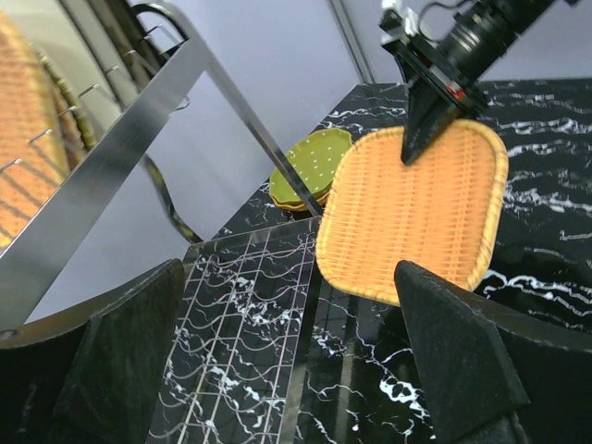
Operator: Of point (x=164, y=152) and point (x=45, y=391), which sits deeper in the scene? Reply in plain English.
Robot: Point (x=164, y=152) is further.
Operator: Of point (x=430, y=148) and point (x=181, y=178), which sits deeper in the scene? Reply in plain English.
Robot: Point (x=181, y=178) is further.
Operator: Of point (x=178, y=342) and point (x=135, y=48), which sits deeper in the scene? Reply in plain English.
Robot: Point (x=178, y=342) is further.
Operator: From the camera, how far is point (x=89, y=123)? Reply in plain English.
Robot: Depth: 28.4 cm.
